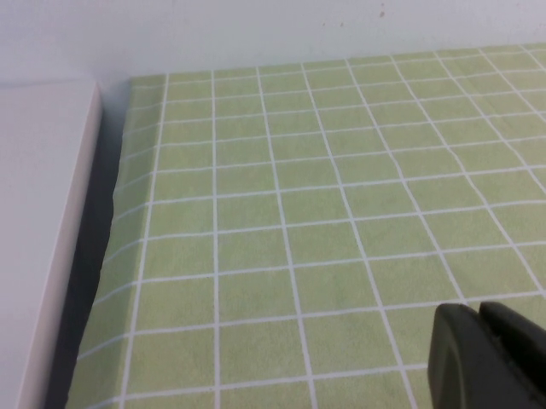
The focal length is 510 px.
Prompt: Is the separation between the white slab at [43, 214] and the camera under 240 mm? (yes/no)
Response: No.

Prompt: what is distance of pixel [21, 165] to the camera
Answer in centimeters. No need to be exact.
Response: 45

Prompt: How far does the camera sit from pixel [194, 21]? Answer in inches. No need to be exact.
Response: 22

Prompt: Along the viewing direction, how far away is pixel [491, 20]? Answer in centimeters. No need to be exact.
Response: 59

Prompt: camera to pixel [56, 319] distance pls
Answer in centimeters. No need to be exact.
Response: 34

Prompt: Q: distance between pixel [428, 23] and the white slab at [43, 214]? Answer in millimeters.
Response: 452

